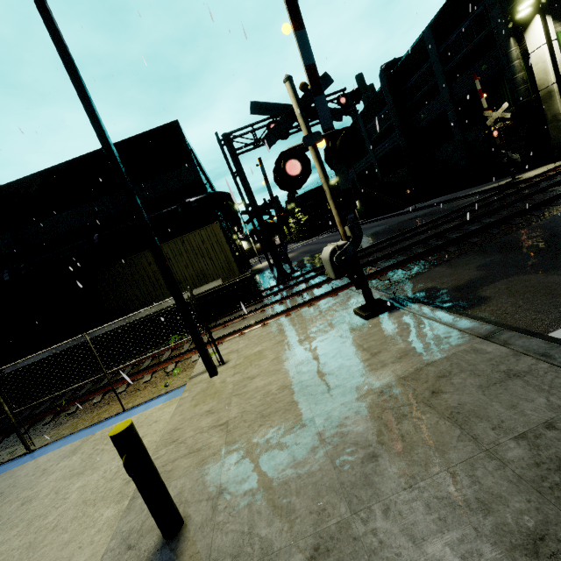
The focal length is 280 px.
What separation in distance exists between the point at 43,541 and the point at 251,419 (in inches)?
115

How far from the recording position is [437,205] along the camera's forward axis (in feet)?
85.6

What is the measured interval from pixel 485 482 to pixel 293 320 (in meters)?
6.16

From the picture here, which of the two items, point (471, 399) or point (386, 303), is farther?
point (386, 303)

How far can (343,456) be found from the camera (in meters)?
2.85

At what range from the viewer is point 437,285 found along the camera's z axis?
7.06m

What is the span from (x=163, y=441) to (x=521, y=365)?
198 inches

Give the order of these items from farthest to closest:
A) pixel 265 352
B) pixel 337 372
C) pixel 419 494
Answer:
1. pixel 265 352
2. pixel 337 372
3. pixel 419 494

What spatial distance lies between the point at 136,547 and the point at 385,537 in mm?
2442

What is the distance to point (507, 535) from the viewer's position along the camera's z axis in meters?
1.77

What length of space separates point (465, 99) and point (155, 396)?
32.3 meters

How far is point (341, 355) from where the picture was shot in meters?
4.93

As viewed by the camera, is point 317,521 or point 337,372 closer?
point 317,521

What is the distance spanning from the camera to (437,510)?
2051 mm

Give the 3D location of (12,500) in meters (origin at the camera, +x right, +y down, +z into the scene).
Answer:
(-4.61, 3.78, 4.82)

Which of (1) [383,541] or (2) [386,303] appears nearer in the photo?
(1) [383,541]

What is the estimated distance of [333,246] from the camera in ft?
19.1

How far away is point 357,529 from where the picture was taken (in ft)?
7.02

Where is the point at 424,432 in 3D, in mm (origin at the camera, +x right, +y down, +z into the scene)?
(1406, 1483, 2734)

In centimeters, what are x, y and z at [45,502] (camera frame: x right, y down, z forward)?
(-365, 345, 436)

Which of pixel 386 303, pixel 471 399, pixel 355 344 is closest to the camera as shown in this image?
pixel 471 399

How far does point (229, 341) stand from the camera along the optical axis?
28.5ft

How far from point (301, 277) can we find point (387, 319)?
9.79m
